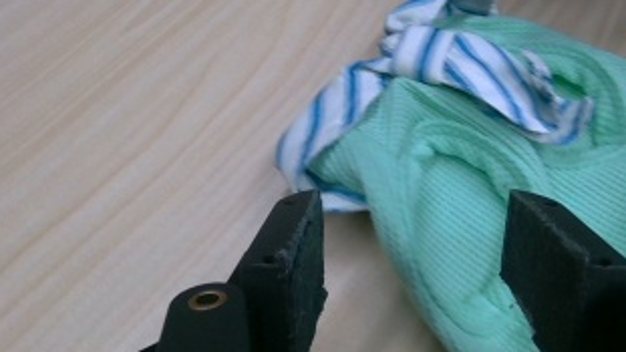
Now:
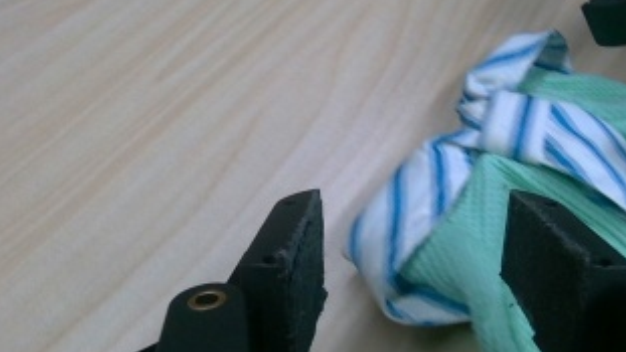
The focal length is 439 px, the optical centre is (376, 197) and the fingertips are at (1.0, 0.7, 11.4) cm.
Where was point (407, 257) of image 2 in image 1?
[316, 154]
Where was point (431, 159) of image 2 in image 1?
[346, 80]
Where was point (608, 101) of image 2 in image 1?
[519, 36]
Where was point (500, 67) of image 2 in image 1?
[416, 6]
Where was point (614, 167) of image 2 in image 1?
[504, 84]
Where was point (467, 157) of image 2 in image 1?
[381, 81]
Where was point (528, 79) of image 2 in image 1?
[445, 18]
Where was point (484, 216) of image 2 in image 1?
[389, 126]
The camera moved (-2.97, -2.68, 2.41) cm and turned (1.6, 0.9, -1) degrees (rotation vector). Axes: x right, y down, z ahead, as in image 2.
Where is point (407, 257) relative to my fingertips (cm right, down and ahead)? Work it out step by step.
Match in image 1: (316, 154)
Lens distortion: small
With the camera's turn undone = (316, 154) rotated by (-1.6, -0.9, 1) degrees = (310, 165)
Shift in x = 310 - 407 = -97 px
Pixels from centre = 310 - 376 = -66 px
Depth = (focal length * move right - pixels from centre * move ahead) / shift = (439 * (-2.97) - (-66) * 2.41) / (-97) = (-1303.83 - (-159.06)) / (-97) = -1144.77 / (-97) = 11.8 cm
Right of the camera = (x - centre x) * depth / focal length = (407 - 376) * 11.8 / 439 = 0.8 cm
Down from the camera = (y - centre y) * depth / focal length = (257 - 197) * 11.8 / 439 = 1.6 cm
From the fingertips = (right, down, depth) - fingertips = (0.8, 1.6, 11.8) - (1.0, 0.7, 11.4) = (-0.2, 0.9, 0.4) cm
If I closed now, would that point be between the fingertips? yes
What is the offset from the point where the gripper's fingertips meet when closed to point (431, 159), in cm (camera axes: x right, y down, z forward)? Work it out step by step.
Match in image 1: (346, 80)
Lens distortion: small
With the camera's turn undone = (346, 80) rotated by (-1.6, -0.9, 1) degrees = (341, 92)
Shift in x = 341 - 431 = -90 px
Pixels from centre = 341 - 376 = -35 px
Depth = (focal length * move right - pixels from centre * move ahead) / shift = (439 * (-2.97) - (-35) * 2.41) / (-90) = (-1303.83 - (-84.35)) / (-90) = -1219.48 / (-90) = 13.5 cm
Right of the camera = (x - centre x) * depth / focal length = (431 - 376) * 13.5 / 439 = 1.7 cm
Down from the camera = (y - centre y) * depth / focal length = (159 - 197) * 13.5 / 439 = -1.2 cm
From the fingertips = (right, down, depth) - fingertips = (1.7, -1.2, 13.5) - (1.0, 0.7, 11.4) = (0.7, -1.9, 2.1) cm
If I closed now, would that point be between the fingertips? no
